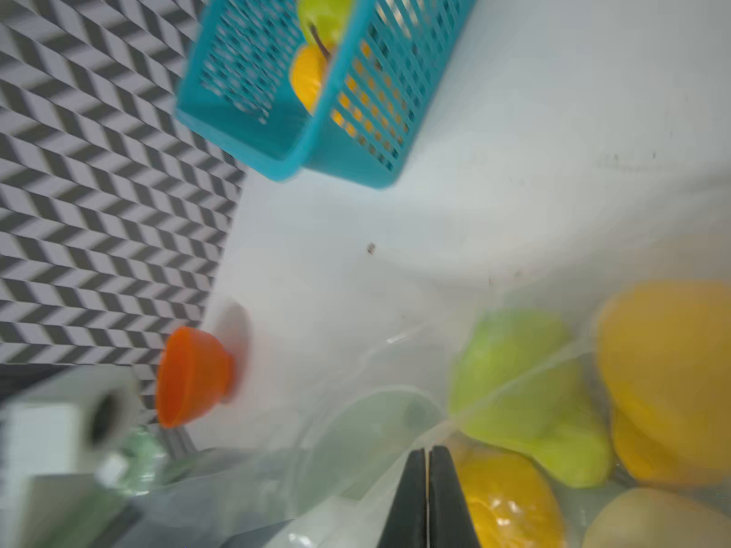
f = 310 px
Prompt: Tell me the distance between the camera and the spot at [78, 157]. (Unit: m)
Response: 0.400

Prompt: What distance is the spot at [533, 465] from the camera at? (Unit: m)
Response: 0.149

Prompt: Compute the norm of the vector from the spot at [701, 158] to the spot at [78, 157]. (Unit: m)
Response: 0.569

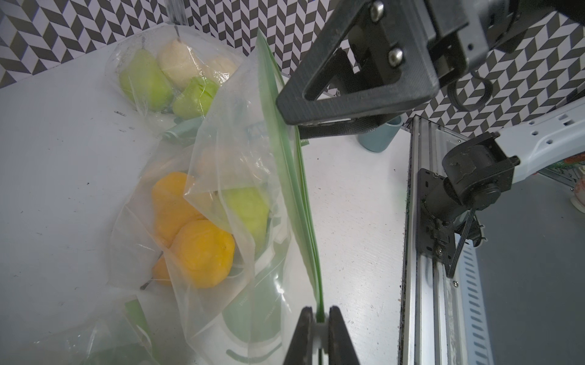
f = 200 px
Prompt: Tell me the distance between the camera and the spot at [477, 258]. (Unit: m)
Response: 0.355

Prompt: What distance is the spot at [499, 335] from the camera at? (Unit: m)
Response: 0.294

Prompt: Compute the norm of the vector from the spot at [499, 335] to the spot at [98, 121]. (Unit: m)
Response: 0.699

